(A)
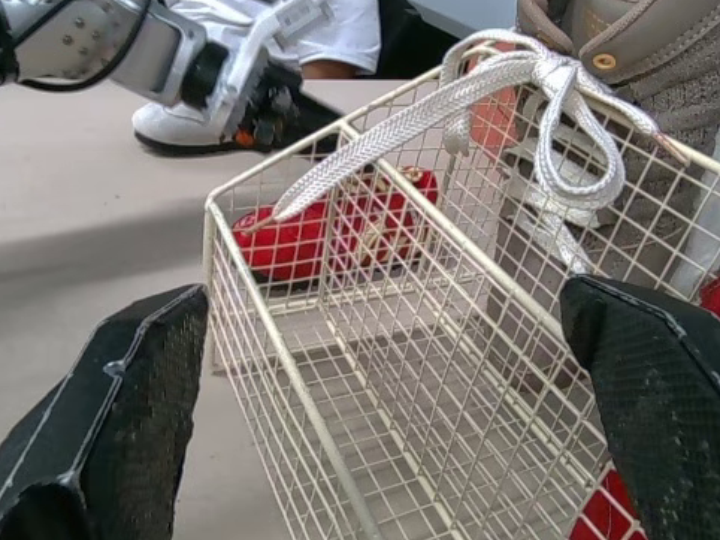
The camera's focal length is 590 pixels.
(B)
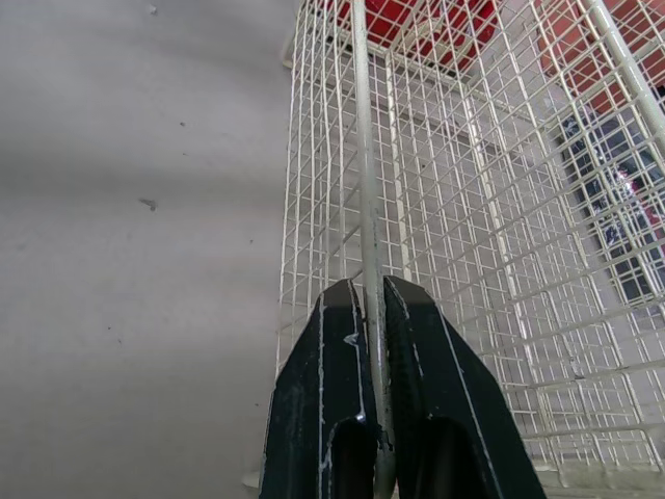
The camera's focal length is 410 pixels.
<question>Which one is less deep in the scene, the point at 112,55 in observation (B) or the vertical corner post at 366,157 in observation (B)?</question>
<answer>That's the vertical corner post at 366,157 in observation (B).</answer>
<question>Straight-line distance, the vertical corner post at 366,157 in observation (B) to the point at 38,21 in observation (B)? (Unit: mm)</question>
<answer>Just about 201 mm.</answer>
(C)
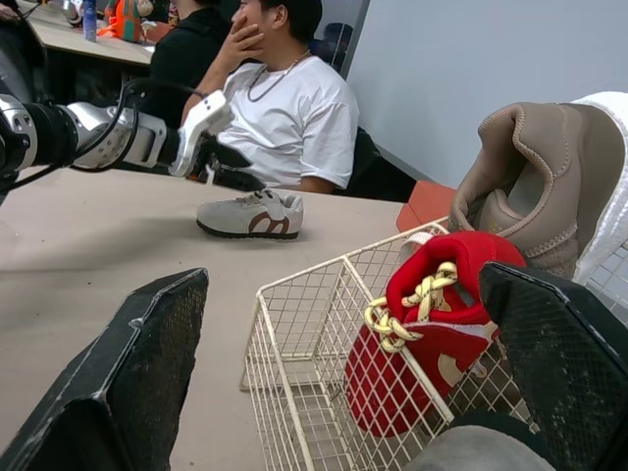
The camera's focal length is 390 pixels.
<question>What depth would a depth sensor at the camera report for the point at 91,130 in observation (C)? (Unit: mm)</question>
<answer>372 mm or so.</answer>
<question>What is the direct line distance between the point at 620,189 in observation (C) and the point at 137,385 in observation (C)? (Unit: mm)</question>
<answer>Approximately 270 mm.</answer>
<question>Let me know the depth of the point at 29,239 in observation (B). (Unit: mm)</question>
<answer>The camera is 156 mm from the point at 29,239 in observation (B).</answer>
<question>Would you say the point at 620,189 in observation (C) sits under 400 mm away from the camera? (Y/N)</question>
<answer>Y</answer>
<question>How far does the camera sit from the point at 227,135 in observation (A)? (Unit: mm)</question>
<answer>It's 372 mm away.</answer>
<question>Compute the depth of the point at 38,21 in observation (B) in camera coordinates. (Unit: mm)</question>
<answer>It's about 193 mm away.</answer>
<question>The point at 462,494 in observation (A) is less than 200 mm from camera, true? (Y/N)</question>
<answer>N</answer>
